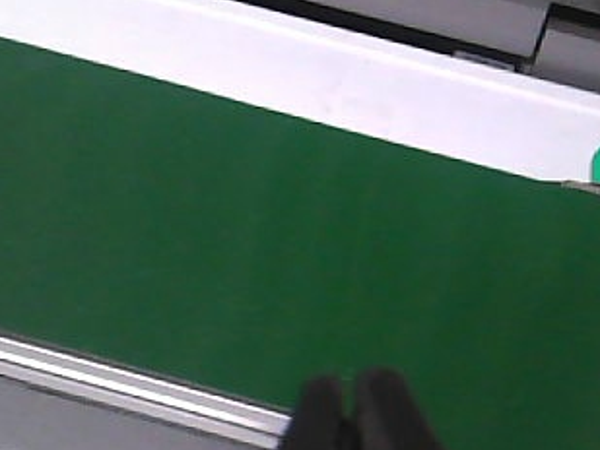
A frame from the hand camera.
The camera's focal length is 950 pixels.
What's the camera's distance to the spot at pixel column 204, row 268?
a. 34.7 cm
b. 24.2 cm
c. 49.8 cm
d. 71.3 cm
a
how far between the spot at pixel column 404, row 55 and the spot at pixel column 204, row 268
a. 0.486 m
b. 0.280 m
b
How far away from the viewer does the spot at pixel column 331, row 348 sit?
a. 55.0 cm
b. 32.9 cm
b
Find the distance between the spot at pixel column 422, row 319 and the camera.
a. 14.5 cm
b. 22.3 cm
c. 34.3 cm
c
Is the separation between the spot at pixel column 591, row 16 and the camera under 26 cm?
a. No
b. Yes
a
